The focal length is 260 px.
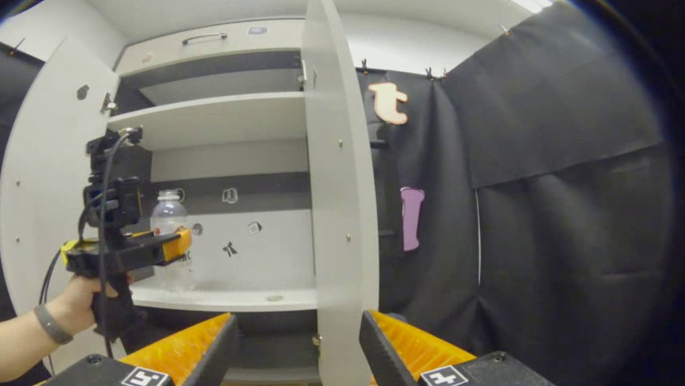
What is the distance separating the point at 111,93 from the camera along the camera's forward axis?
36.3 centimetres

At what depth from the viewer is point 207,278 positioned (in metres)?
0.656

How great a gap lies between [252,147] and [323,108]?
493 mm

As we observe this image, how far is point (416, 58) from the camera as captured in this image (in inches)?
50.74

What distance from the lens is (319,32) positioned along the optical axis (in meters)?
0.289

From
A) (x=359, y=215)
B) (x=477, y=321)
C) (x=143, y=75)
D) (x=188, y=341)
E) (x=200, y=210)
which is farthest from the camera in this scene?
(x=477, y=321)

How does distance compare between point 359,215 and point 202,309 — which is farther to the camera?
point 202,309

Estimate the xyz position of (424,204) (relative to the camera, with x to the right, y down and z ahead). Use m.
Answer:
(0.369, 0.049, 1.102)

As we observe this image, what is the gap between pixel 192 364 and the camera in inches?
2.74

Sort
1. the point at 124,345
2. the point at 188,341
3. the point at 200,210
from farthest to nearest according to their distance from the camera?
the point at 200,210 → the point at 124,345 → the point at 188,341

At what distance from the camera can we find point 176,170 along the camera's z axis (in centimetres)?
66.9

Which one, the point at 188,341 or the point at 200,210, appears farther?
the point at 200,210

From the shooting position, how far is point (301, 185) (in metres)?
0.761

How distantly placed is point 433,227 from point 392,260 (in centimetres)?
25.1

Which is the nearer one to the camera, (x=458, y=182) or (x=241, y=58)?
(x=241, y=58)

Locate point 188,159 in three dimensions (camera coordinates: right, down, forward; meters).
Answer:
(-0.475, -0.131, 0.683)

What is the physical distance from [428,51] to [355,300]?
1.680 meters

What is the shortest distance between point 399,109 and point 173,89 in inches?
38.34

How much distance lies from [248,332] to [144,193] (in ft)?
2.026

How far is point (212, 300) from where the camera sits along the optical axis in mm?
425

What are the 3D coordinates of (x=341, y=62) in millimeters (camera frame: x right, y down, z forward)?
(6, -146, 221)

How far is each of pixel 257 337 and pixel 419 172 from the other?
986mm

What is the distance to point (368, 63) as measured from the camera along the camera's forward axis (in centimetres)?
123.9
